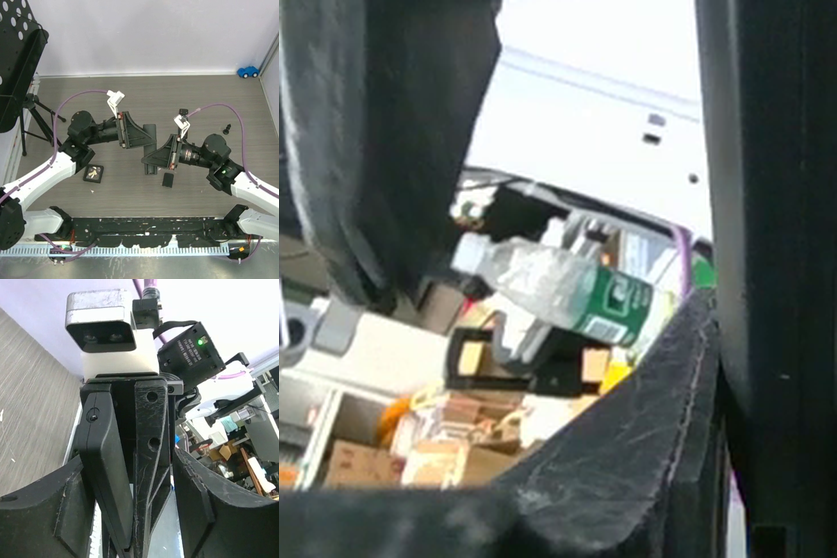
Is the spot at pixel [694, 443] more remote from the camera than the spot at pixel [544, 117]? Yes or no?
Answer:
No
In terms of distance from the camera, by what margin does the spot at pixel [393, 409] exceed the spot at pixel [761, 56]? Report lengths in mm. Tell me briefly.
Answer:
3286 mm, approximately.
How much distance separates the camera from the spot at pixel [767, 201]? Report lengths in mm. Answer in a sentence.
Answer:
Its depth is about 83 mm.
I want to know how far the spot at pixel [398, 194] is from the camera. Report lengths in mm. Tell me briefly.
Answer:
88 mm from the camera.
What depth would a depth sensor at the camera report for the spot at pixel [815, 44]? Report lengths in mm. Answer in a sentence.
Answer:
The depth is 72 mm.
The spot at pixel [544, 117] to the spot at pixel [767, 201], how far? Report lengths in mm. Answer in a sentence.
Answer:
The distance is about 413 mm.
